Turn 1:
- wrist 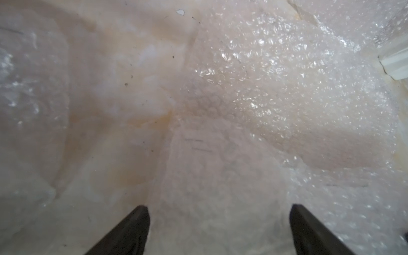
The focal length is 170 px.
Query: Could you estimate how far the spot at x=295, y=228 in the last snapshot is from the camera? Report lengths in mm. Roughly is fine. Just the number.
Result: 89
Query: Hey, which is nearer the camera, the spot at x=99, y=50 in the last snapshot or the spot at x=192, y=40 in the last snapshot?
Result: spot at x=99, y=50 in the last snapshot
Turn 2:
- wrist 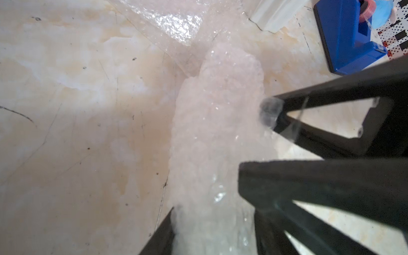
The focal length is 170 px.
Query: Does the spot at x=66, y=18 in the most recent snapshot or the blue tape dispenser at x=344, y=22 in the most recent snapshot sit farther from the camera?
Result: blue tape dispenser at x=344, y=22 in the most recent snapshot
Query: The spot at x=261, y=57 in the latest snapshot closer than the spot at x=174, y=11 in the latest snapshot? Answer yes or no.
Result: no
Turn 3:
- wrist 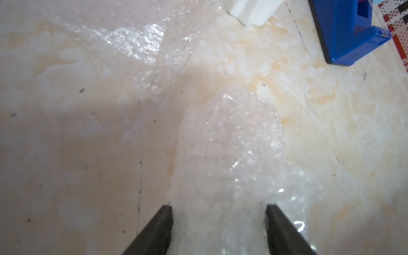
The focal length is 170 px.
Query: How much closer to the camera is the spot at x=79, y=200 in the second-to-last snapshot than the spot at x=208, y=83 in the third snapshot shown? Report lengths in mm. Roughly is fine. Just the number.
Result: 36
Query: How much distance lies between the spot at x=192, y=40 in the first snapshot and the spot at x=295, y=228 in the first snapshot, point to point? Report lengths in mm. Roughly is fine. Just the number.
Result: 155
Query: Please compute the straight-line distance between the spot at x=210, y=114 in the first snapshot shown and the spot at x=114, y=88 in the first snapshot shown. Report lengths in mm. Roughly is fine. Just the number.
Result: 78
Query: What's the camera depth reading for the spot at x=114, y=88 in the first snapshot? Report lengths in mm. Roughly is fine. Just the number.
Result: 133
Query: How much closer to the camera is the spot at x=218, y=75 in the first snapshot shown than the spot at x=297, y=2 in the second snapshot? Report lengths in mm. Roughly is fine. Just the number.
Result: 44
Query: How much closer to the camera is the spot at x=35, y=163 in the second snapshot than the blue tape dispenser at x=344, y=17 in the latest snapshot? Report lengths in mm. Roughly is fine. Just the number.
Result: 97
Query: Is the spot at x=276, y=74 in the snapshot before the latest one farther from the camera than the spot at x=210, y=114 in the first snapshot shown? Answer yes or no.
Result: yes
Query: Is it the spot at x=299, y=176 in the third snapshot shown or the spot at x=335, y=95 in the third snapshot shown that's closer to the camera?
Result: spot at x=299, y=176 in the third snapshot shown
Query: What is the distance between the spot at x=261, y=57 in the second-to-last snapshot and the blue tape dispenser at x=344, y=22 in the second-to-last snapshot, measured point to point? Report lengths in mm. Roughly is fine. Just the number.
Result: 185
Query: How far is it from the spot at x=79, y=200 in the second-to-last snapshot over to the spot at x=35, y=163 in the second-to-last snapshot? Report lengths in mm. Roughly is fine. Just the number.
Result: 38
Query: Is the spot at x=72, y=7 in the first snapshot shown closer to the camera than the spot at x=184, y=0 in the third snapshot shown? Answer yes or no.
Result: yes
